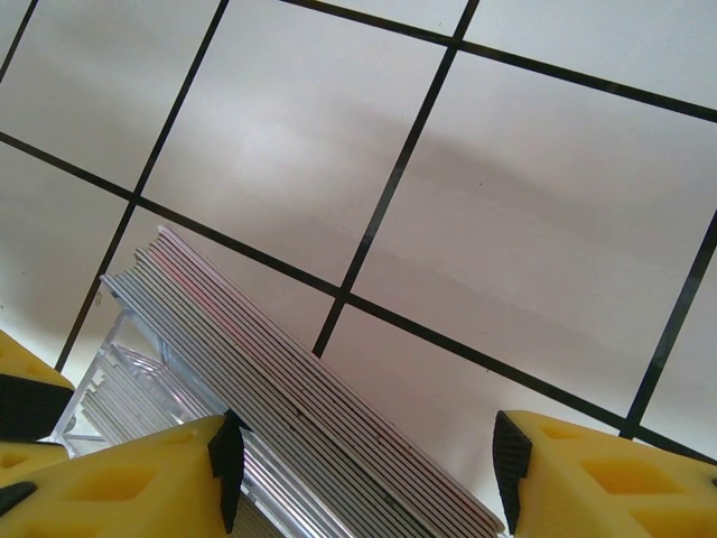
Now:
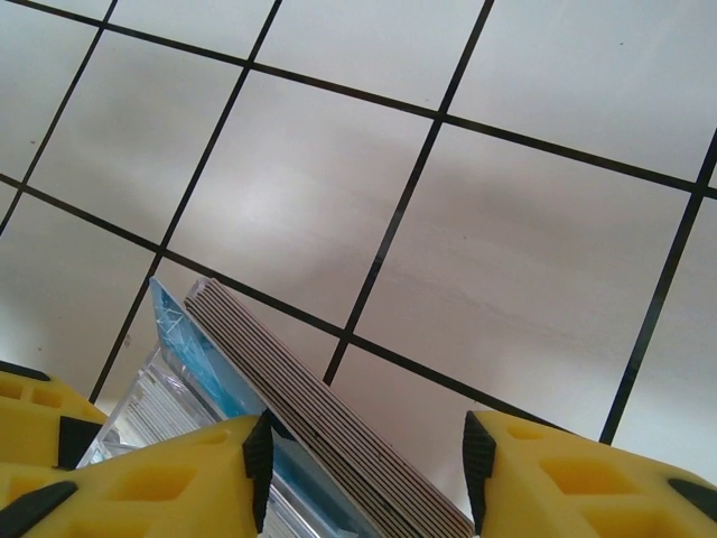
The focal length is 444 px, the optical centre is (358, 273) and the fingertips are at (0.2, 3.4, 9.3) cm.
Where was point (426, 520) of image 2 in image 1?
[438, 516]
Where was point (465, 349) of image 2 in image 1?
[473, 313]
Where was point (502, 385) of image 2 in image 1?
[517, 352]
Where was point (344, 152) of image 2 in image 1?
[342, 88]
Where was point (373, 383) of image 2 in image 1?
[372, 348]
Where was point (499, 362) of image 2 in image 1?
[511, 328]
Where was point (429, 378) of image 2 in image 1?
[436, 343]
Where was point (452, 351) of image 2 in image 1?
[461, 314]
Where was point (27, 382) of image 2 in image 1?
out of view
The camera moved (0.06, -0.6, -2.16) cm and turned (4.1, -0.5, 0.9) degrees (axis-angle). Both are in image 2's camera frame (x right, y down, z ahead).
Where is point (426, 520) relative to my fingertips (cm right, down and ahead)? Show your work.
Same point in image 1: (438, 516)
Lens distortion: small
Without the rotation = (438, 516) rotated by (-4.1, 0.5, -0.9) degrees = (450, 558)
Shift in y = 558 - 520 = 38 px
Pixels from centre = 558 - 273 = 285 px
Depth = (focal length × move down - pixels from centre × move ahead) / shift = (444 × (-0.6) - 285 × (-2.16)) / 38 = (-266.4 - (-615.6)) / 38 = 349.2 / 38 = 9.2 cm
Right of the camera = (x - centre x) × depth / focal length = (426 - 358) × 9.2 / 444 = 1.4 cm
Down from the camera = (y - centre y) × depth / focal length = (520 - 273) × 9.2 / 444 = 5.1 cm
From the fingertips = (right, down, depth) - fingertips = (1.4, 5.1, 9.2) - (0.2, 3.4, 9.3) = (1.2, 1.7, -0.1) cm
Would closing now pinch that exact spot? maybe
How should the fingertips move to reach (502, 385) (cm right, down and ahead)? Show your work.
Same point in image 1: (517, 352)
Lens distortion: small
Without the rotation = (517, 352) rotated by (-4.1, 0.5, -0.9) degrees = (525, 383)
Shift in x = 525 - 502 = 23 px
Pixels from centre = 525 - 358 = 167 px
Depth = (focal length × move right - pixels from centre × move ahead) / shift = (444 × 0.06 - 167 × (-2.16)) / 23 = (26.64 - (-360.72)) / 23 = 387.36 / 23 = 16.8 cm
Right of the camera = (x - centre x) × depth / focal length = (502 - 358) × 16.8 / 444 = 5.4 cm
Down from the camera = (y - centre y) × depth / focal length = (385 - 273) × 16.8 / 444 = 4.2 cm
From the fingertips = (right, down, depth) - fingertips = (5.4, 4.2, 16.8) - (0.2, 3.4, 9.3) = (5.2, 0.8, 7.5) cm
Would closing now pinch that exact spot? no
